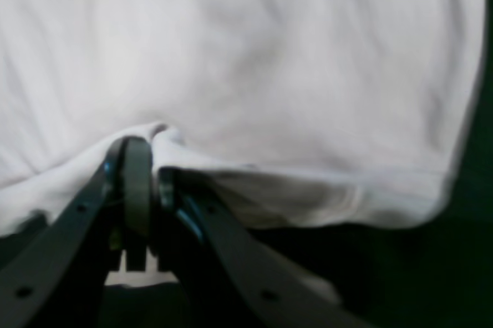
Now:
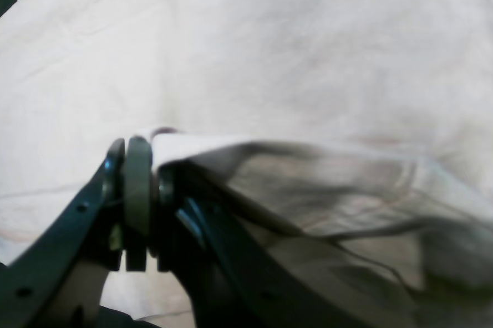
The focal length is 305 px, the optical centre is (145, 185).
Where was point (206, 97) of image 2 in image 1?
out of view
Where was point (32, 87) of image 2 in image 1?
out of view
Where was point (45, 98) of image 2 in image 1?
out of view
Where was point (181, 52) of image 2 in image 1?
out of view
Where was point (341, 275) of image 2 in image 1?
out of view
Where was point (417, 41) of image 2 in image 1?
out of view
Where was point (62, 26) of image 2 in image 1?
out of view
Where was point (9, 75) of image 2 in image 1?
out of view
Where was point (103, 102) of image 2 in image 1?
out of view
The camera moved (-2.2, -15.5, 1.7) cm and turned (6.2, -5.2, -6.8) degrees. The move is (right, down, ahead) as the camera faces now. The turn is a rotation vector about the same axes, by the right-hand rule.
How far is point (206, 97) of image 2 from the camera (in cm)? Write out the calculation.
In image 1: out of view, so can't triangulate
Estimated depth ≈ 20.0 cm
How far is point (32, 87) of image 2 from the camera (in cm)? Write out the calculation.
In image 1: out of view, so can't triangulate
Estimated depth ≈ 35.4 cm
